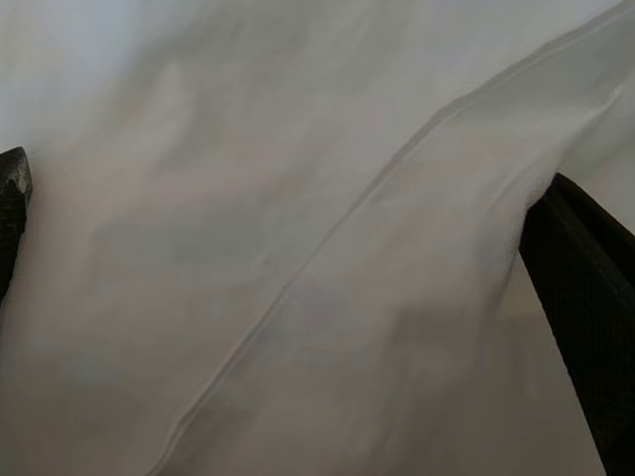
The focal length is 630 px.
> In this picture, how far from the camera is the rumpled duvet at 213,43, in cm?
Roughly 12.3 centimetres.
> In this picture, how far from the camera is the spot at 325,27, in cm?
Roughly 12.5 centimetres.
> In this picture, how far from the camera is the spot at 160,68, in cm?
Roughly 12.1 centimetres.
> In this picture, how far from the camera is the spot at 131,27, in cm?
Roughly 12.3 centimetres.
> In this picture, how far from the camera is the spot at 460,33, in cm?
Roughly 12.3 centimetres.
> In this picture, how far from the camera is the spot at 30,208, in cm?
Roughly 11.7 centimetres.
